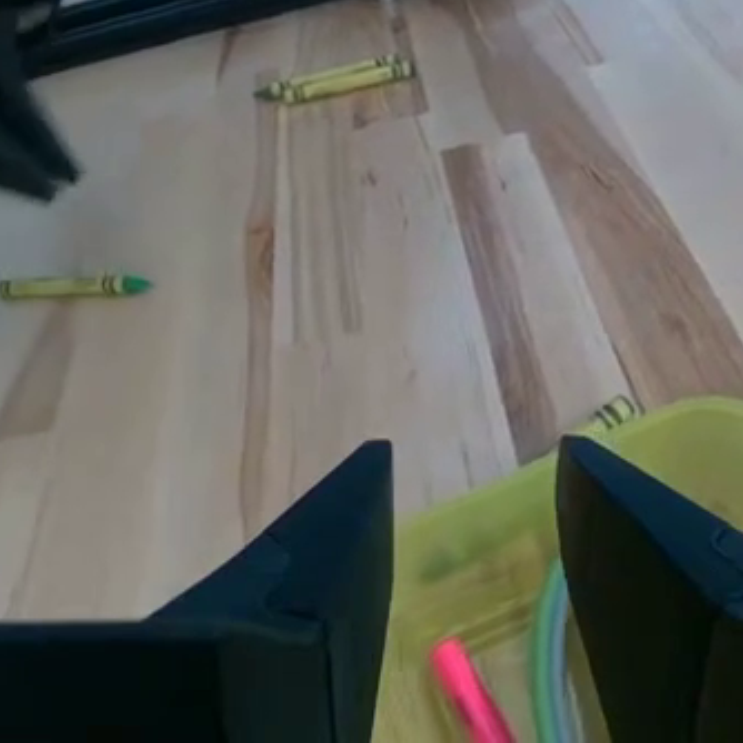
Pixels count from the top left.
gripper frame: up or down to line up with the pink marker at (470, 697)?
down
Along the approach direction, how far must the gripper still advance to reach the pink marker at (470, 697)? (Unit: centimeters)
4.8 centimeters
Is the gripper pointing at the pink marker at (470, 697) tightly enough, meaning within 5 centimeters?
no
